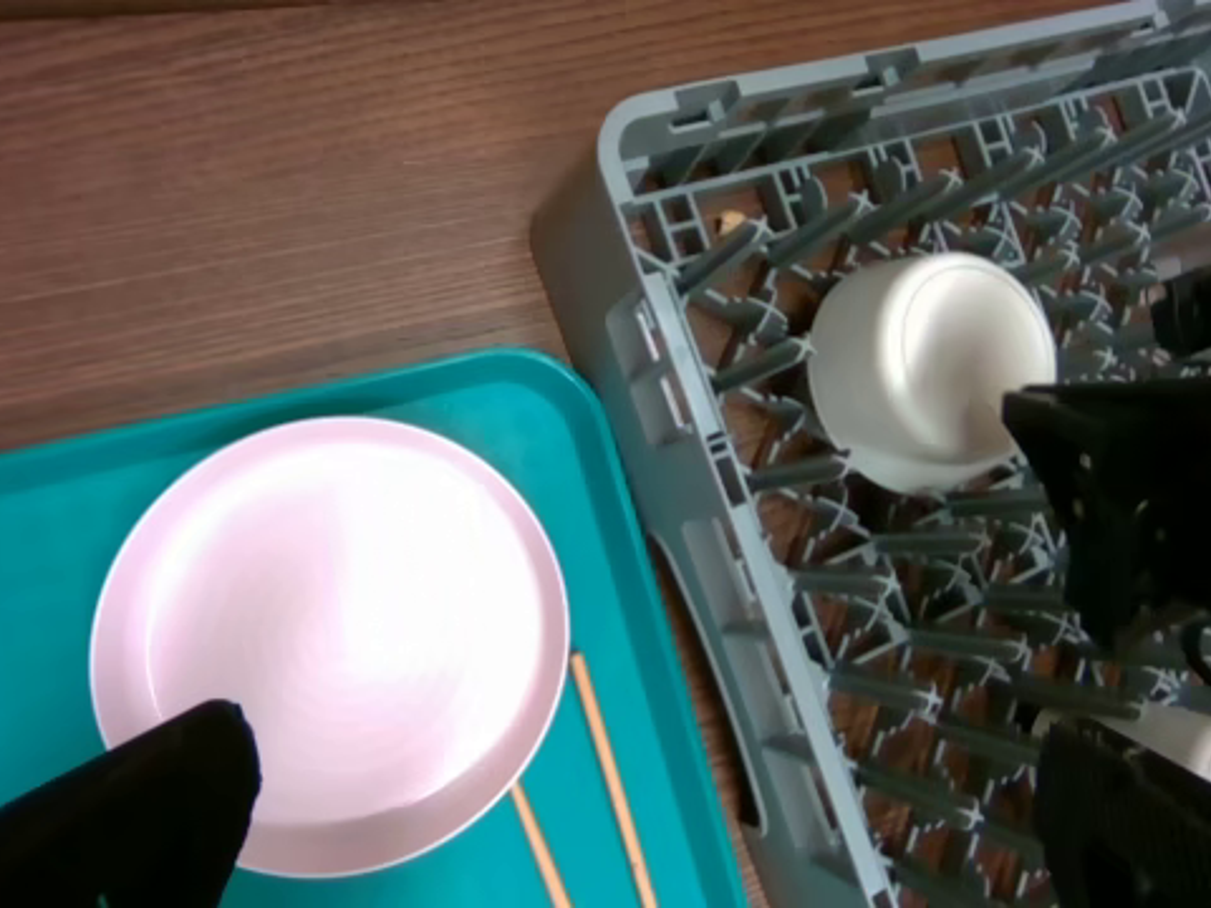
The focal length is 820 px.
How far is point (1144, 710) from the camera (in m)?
0.379
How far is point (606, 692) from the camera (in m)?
0.387
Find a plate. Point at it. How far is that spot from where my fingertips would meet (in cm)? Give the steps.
Where the fingertips would meet: pixel (640, 746), depth ≈ 9.5 cm
Plate: pixel (334, 593), depth ≈ 35.2 cm
Forward = object depth - fingertip depth = 35.2 - 9.5 = 25.7 cm
Right of the fingertips ≈ -13.4 cm
Down from the fingertips ≈ 2.6 cm
Total distance = √(forward² + right² + down²) = √(25.7² + (-13.4)² + 2.6²) = 29.1 cm
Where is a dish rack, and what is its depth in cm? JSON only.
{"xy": [710, 197], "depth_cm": 42.9}
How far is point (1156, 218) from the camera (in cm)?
51.4
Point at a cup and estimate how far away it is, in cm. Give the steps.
Pixel: (929, 339)
Opposite edges: (813, 390), (1055, 353)
Size in the image = √((1055 - 813)² + (390 - 353)²) = 245 px
Real size ≈ 11.0 cm
Depth = focal length × real size / size in the image = 820 × 11.0 / 245 = 36.8 cm
